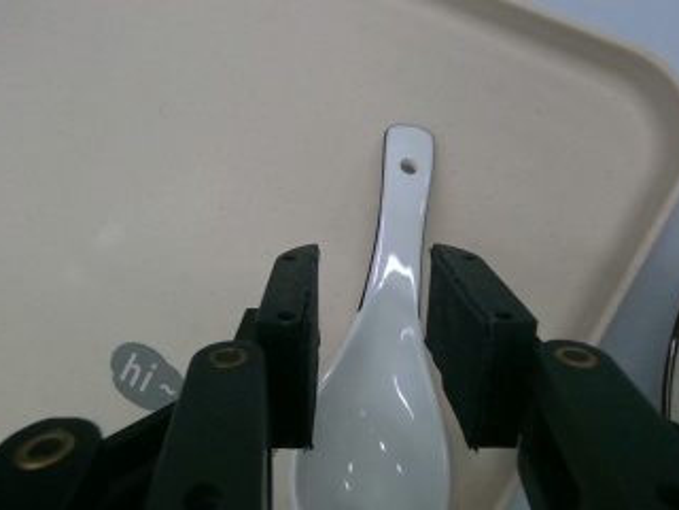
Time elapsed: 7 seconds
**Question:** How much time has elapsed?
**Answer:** 7 seconds

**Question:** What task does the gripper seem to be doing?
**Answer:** Picking up or placing a spoon

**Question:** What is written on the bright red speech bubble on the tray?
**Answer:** The bubble is grey, and says "hi ~".

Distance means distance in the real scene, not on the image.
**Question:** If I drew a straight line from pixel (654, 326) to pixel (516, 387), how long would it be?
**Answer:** ~95 mm

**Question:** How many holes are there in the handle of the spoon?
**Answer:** There is one hole in the handle.

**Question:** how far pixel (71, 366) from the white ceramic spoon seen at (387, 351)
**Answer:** ~116 mm

